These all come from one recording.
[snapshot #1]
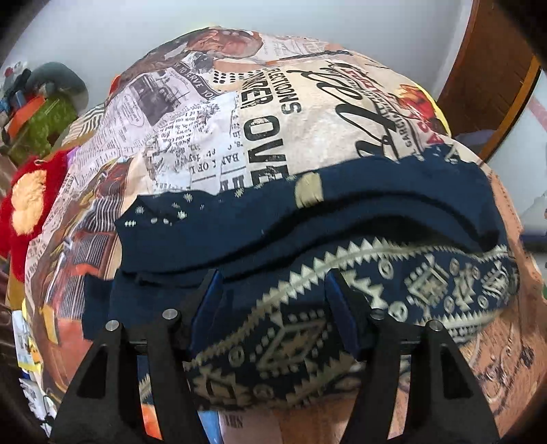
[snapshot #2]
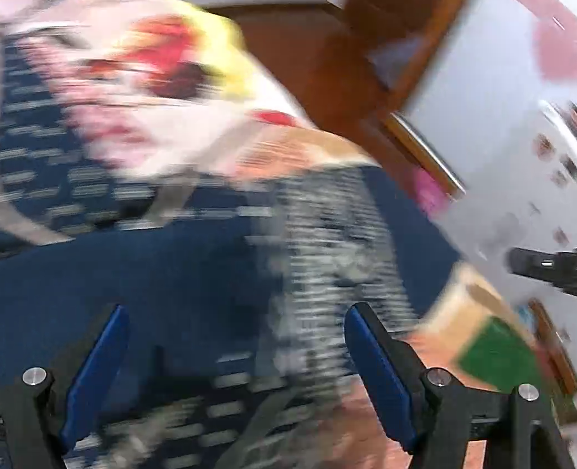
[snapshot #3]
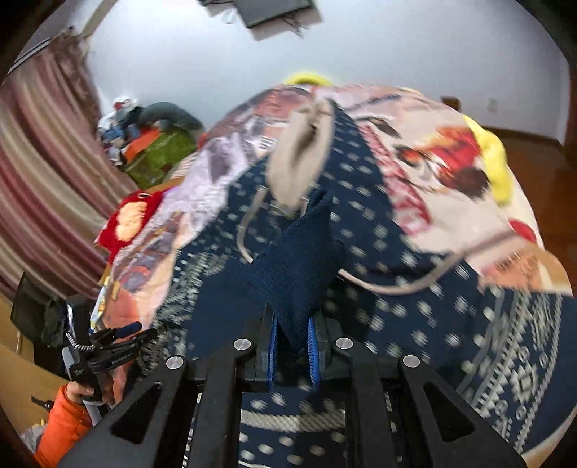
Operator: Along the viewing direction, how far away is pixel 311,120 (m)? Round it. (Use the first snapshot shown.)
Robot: about 0.22m
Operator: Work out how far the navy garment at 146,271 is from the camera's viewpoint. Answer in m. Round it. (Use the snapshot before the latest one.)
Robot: about 0.19m
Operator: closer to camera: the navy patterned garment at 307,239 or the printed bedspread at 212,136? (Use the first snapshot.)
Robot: the navy patterned garment
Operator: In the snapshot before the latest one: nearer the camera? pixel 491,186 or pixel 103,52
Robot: pixel 103,52
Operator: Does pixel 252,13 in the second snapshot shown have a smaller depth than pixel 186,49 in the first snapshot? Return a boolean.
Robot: false
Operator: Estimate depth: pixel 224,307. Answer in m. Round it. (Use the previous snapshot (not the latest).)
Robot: about 0.19m
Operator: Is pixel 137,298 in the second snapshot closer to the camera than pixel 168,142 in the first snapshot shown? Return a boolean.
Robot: true
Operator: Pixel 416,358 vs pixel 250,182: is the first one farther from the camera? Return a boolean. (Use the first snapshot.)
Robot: false
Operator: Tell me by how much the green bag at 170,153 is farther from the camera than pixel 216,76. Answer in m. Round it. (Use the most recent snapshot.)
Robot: about 0.23m
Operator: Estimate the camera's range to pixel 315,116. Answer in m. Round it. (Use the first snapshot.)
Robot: about 0.22m
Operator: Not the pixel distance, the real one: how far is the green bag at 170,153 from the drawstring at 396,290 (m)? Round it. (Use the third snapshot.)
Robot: about 1.68m
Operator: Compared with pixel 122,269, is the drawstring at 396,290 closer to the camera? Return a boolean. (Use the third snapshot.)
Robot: true
